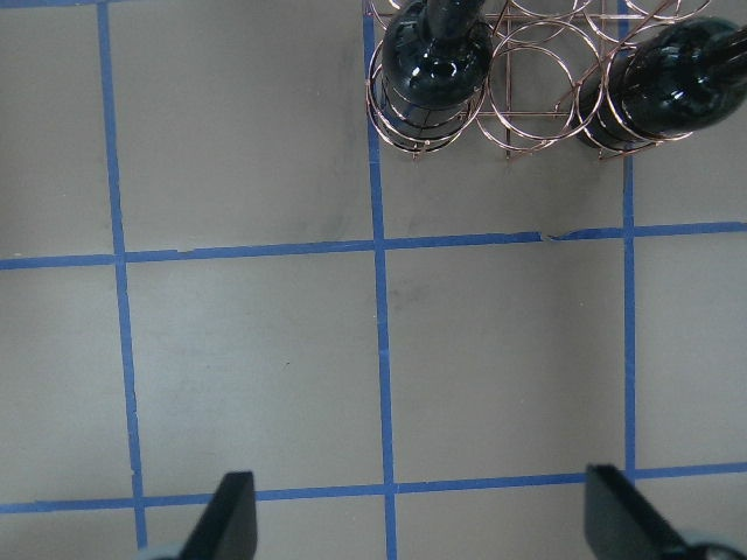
how far do I still have to push forward to be even with the bottle at [681, 82]
In centimetres, please. Roughly is fine. Number only. -> 19
Determine the left-right offset of the bottle at [681, 82] from the fingertips. In centimetres, please. Roughly is fine. Number only. Use signs: + is left. -> -18
What is the vertical displacement of the bottle at [681, 82] from the gripper axis in the end effector's frame in centimetres? Roughly is fine. Number only. Count up as positive. -> +17
